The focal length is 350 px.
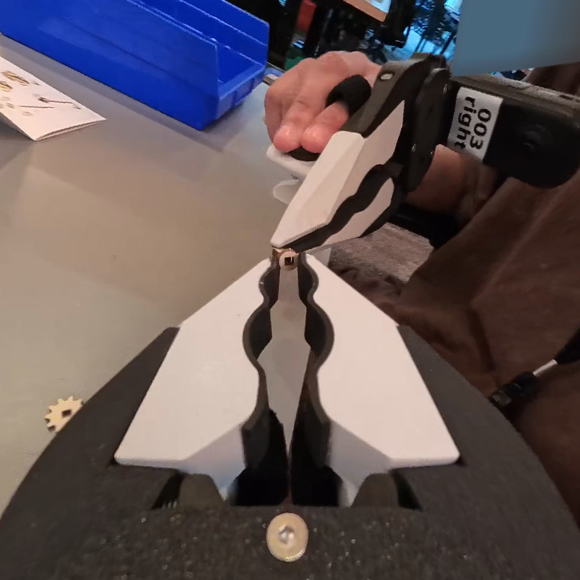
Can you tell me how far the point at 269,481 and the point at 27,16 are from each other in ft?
1.814

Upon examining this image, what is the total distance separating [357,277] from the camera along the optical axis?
431mm

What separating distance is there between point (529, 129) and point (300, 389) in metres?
0.215

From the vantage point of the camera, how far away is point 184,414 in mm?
71

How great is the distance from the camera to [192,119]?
1.454 feet

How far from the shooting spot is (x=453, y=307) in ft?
1.072

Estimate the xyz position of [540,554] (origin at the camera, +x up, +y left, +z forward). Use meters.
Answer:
(-0.040, -0.037, 0.050)

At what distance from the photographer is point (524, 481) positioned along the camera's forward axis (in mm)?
59

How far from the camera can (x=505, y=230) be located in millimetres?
298

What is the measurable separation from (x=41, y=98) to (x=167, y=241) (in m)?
0.227

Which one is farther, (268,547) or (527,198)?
(527,198)

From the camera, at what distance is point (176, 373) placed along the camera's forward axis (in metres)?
0.081

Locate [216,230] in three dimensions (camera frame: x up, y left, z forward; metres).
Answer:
(0.058, 0.071, 0.341)

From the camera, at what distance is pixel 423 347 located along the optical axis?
8.9cm

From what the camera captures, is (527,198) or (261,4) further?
(261,4)

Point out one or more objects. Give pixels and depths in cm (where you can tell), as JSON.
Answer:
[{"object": "grey table", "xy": [68, 241], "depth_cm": 26.9}, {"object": "folded instruction leaflet", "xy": [5, 89], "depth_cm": 35.7}, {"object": "small round wooden washer", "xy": [285, 260]}, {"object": "small wooden gear", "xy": [62, 413]}, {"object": "blue bin", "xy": [112, 13], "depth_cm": 37.8}]

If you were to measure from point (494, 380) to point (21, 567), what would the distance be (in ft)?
0.966
